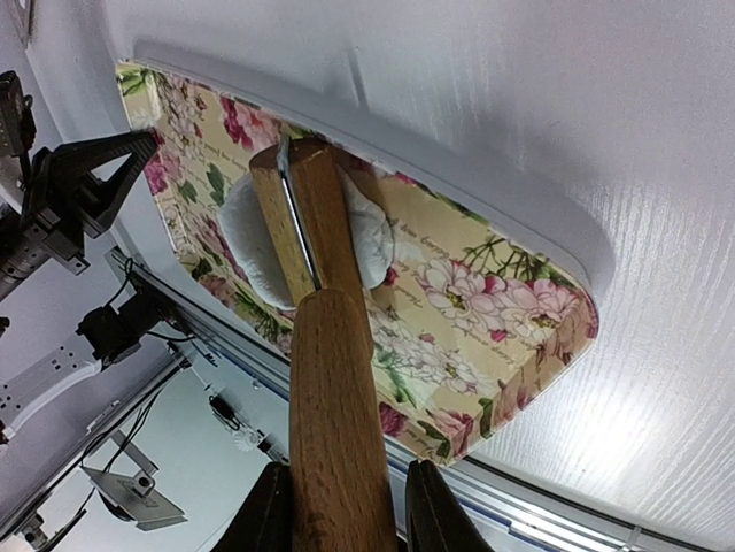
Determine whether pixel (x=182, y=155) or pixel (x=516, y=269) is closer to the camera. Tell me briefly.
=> Pixel (x=516, y=269) is closer to the camera.
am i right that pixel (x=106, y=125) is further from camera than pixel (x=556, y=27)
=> Yes
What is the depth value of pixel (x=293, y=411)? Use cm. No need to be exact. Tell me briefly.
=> About 10 centimeters from the camera.
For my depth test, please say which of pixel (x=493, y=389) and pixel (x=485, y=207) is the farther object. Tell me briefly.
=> Pixel (x=493, y=389).
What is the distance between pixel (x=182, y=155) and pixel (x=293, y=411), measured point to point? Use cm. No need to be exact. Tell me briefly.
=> Close to 21 centimeters.
